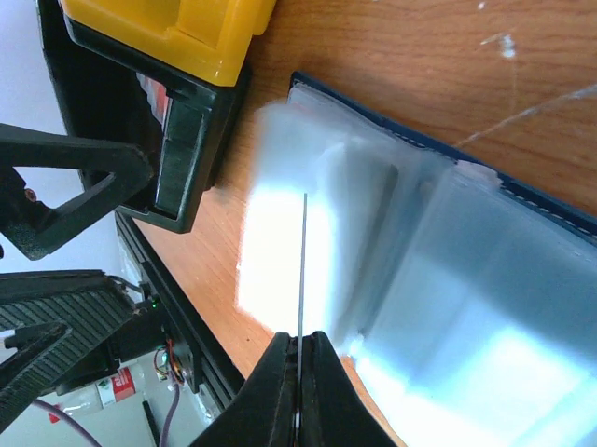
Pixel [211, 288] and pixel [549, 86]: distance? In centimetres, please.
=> Approx. 27.5 cm.
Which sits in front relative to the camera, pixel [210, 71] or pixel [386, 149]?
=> Pixel [386, 149].
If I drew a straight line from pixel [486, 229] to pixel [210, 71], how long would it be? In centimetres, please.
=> Approx. 11.6 cm.
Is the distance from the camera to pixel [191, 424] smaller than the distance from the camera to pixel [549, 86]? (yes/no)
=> No.
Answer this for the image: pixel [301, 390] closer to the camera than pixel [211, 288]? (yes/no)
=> Yes.
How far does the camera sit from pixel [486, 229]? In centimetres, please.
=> Approx. 9.4 cm.
